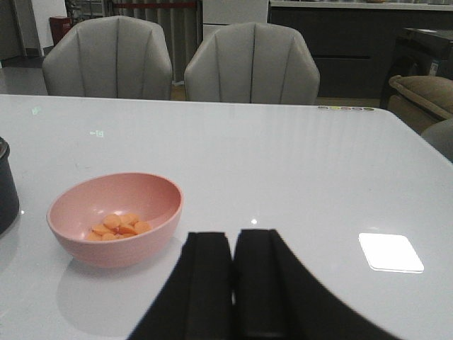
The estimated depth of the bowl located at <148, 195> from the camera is 17 in.
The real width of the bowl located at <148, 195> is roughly 5 in.
